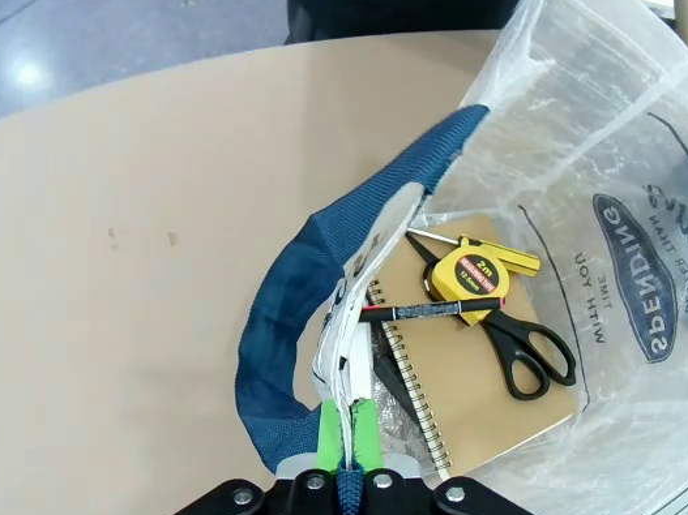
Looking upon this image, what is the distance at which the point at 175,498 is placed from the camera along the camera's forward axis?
317mm

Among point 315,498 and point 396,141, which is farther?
point 396,141

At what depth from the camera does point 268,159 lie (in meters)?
0.41

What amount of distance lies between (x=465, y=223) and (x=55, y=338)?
0.35 metres

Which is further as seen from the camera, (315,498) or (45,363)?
(45,363)

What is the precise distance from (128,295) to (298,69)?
0.862 feet

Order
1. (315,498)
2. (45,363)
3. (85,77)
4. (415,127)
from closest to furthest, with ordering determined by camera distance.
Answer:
(315,498), (45,363), (415,127), (85,77)

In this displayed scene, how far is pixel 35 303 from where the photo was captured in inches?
13.28

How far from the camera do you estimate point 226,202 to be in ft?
1.28

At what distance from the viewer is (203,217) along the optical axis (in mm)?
384

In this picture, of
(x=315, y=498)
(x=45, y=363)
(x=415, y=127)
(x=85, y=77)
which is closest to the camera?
(x=315, y=498)

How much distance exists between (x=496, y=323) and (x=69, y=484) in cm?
35.9

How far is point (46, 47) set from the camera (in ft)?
4.50

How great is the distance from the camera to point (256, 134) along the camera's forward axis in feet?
1.35

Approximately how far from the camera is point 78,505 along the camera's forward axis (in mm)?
298

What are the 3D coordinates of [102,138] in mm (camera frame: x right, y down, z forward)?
(-219, -111, 385)

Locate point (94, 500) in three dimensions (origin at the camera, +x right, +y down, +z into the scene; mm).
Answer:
(-198, 188, 302)

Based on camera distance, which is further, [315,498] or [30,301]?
[30,301]

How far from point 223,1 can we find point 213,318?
1.58 metres

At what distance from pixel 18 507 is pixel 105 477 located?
0.09 m

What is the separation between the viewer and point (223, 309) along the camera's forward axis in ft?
1.20

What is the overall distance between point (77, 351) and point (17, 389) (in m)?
0.07

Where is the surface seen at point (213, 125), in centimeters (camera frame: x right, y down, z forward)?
(-11.8, -12.0, 40.8)
